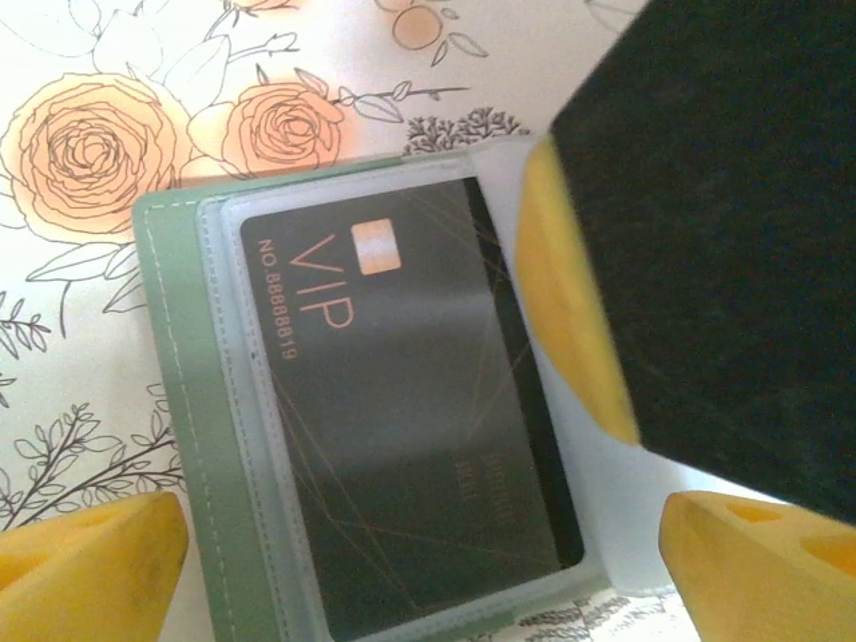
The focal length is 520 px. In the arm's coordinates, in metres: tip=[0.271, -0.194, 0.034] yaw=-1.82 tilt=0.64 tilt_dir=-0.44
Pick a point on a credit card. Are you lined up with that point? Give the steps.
Credit card: at (401, 442)
Going straight down, the gripper lands at: (434, 502)
Offset right in the picture ~ -0.006 m
Offset up in the picture ~ 0.012 m
Picture right, in the arm's axes = (cos(yaw), sin(yaw)) = (cos(-1.82), sin(-1.82)) = (-0.247, -0.969)
Picture up, in the arm's axes = (-sin(yaw), cos(yaw)) = (0.969, -0.247)
Move = offset right * picture right + offset up * picture up = -0.006 * (-0.247, -0.969) + 0.012 * (0.969, -0.247) = (0.013, 0.003) m
Target = tip + move = (0.271, -0.194) + (0.013, 0.003) = (0.284, -0.191) m
Distance to move = sqrt(0.013**2 + 0.003**2) = 0.013 m
Lined up (within 0.02 m)? 0.013 < 0.02, so yes
